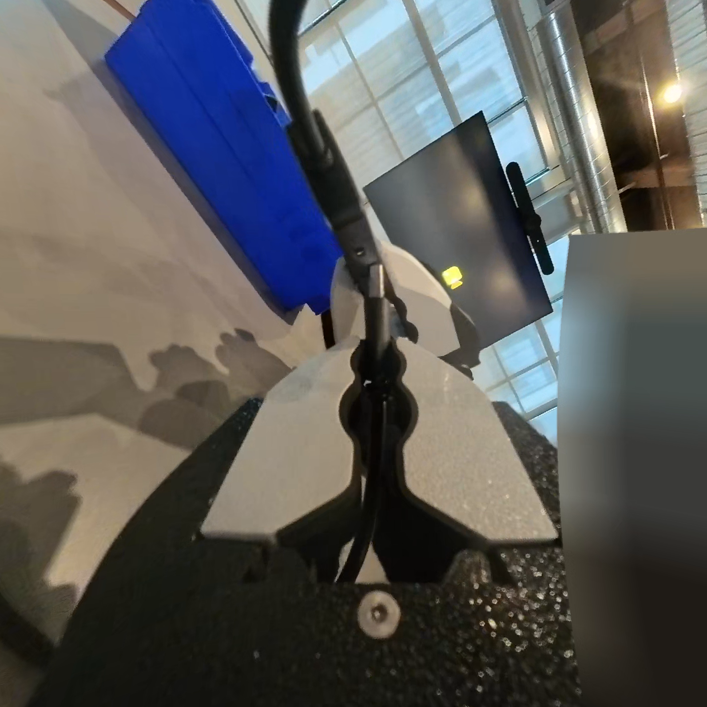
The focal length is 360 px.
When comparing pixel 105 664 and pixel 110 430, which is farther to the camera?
pixel 110 430

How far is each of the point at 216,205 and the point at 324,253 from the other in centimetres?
11.7

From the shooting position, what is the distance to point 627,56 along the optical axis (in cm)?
278.4

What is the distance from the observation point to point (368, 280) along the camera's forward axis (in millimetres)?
141

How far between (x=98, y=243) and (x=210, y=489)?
18.8cm

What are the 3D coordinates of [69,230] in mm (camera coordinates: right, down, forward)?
(-138, -60, 188)

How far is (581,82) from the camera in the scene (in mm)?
2916

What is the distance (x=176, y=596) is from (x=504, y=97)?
4724 mm

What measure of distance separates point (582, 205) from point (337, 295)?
13.940ft

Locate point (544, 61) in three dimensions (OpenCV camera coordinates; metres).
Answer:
(1.604, -2.419, 2.956)

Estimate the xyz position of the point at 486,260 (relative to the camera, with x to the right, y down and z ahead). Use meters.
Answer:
(1.089, -0.749, 2.844)

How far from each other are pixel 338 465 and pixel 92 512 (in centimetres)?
10.4

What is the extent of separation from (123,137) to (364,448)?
0.303 meters

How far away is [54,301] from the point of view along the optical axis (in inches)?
6.26

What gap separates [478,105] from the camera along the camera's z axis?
12.034ft

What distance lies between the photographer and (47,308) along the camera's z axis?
154mm

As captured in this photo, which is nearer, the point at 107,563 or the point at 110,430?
the point at 107,563

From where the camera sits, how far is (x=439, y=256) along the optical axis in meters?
2.829

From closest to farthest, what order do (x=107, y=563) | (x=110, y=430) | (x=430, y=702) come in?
(x=430, y=702) → (x=107, y=563) → (x=110, y=430)

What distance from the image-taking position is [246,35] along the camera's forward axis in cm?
346.2

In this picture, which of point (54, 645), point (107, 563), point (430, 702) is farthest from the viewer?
point (54, 645)

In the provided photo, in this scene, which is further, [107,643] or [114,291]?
[114,291]

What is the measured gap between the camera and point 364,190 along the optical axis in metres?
2.660
